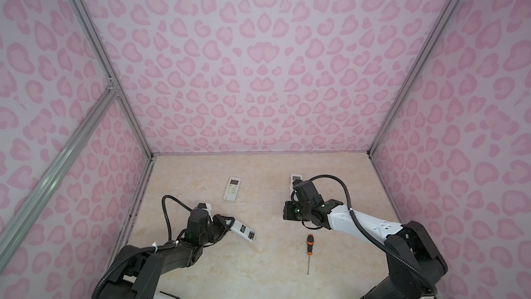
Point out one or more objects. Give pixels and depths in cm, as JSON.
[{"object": "orange black screwdriver", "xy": [310, 241], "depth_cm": 91.4}, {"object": "white remote control", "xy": [232, 188], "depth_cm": 106.8}]
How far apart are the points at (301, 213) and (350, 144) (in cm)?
65.2
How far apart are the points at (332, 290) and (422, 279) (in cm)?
45.3
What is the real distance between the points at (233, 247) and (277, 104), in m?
0.640
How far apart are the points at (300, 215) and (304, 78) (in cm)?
56.7
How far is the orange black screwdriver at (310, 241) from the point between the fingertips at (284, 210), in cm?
15.4
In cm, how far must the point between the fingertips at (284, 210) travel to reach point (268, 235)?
11.9
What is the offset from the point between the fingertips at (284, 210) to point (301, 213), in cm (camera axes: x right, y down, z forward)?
3.5, -1.5, -14.0
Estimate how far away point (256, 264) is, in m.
0.867
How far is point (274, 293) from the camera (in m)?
0.805
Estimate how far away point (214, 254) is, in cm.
89.0
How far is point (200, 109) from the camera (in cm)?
106.1
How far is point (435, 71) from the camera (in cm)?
85.3
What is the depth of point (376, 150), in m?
1.237
